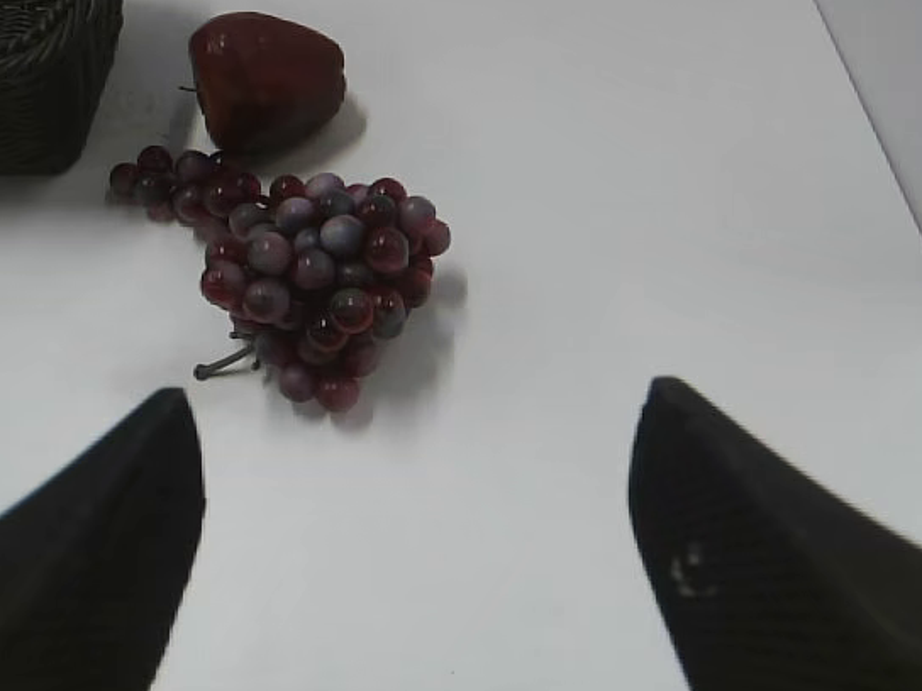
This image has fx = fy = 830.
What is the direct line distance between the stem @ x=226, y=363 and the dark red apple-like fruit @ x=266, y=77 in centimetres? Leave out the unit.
15.2
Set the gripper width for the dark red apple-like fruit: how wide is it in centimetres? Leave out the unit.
8.2
